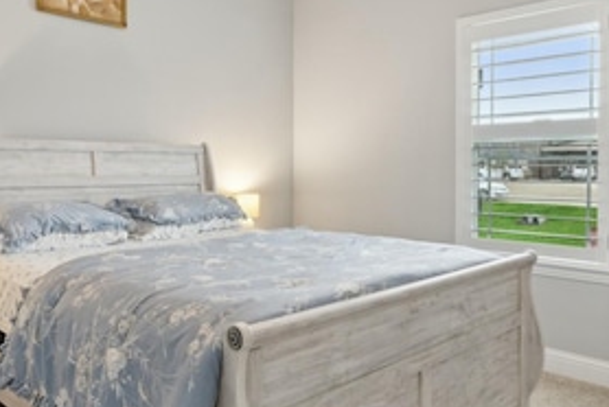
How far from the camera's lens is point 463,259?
2.25 meters

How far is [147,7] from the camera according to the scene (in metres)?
3.75

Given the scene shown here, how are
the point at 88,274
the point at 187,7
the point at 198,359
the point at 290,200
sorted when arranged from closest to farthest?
the point at 198,359 → the point at 88,274 → the point at 187,7 → the point at 290,200

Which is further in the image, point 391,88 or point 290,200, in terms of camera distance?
point 290,200

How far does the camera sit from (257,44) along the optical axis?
4468 millimetres

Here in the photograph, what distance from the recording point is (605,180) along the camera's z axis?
3126mm

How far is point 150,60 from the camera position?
3797mm

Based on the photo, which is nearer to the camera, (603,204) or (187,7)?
(603,204)

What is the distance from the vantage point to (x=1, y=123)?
3157 mm

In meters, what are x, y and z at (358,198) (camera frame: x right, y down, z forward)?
(0.40, -0.05, 4.33)

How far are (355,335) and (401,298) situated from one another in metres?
0.21

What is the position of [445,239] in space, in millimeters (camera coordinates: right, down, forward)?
(940, 234, 3816)

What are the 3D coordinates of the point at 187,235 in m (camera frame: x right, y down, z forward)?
(-0.67, 0.17, 3.22)

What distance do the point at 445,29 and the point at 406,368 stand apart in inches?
105

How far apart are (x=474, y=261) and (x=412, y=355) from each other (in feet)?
1.97

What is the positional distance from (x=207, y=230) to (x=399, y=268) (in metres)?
1.59

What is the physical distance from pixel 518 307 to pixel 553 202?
49.4 inches

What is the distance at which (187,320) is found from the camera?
57.9 inches

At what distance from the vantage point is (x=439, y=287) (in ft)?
6.07

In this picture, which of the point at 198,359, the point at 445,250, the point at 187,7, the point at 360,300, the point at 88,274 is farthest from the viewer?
the point at 187,7

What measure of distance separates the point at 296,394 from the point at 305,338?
0.14m

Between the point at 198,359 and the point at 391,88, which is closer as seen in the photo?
the point at 198,359

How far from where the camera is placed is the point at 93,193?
3390 mm
